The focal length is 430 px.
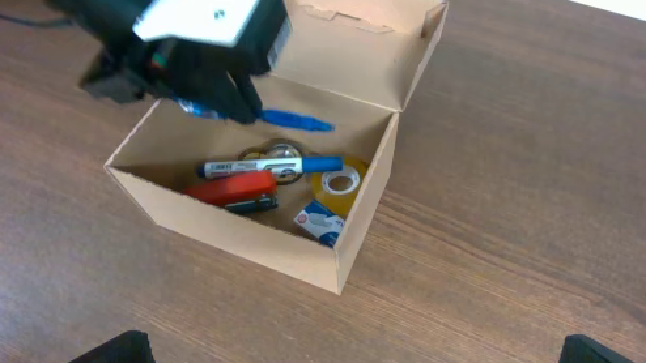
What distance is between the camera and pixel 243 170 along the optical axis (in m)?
0.410

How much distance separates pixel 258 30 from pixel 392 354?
0.874ft

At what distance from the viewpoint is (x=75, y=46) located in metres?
0.556

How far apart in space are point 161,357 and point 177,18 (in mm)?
267

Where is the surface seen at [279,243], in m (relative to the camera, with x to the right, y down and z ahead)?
(-0.032, 0.046, 0.317)

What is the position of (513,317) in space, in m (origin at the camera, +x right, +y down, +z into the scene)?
(0.165, 0.118, 0.350)

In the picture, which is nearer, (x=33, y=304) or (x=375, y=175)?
(x=375, y=175)

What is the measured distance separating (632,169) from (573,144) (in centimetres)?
6.3

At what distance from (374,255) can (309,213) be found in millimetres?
72

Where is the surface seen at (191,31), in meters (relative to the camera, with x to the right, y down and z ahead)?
(-0.067, -0.077, 0.227)

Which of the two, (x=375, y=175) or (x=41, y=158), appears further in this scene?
(x=41, y=158)

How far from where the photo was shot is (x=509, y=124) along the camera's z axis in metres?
0.458

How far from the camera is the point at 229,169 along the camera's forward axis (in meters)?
0.411

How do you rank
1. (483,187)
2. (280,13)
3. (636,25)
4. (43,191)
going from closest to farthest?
(280,13) → (483,187) → (43,191) → (636,25)

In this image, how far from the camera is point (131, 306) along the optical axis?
0.379m

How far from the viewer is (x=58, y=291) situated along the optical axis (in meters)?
0.390

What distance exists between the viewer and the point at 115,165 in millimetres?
343

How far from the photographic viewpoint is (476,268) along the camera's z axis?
0.375 metres

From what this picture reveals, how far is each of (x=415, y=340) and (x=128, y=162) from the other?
27.6cm

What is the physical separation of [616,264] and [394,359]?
0.227m

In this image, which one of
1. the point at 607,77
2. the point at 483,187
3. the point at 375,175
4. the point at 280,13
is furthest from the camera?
the point at 607,77

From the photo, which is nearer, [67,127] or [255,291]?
[255,291]

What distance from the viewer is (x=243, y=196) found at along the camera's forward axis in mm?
391
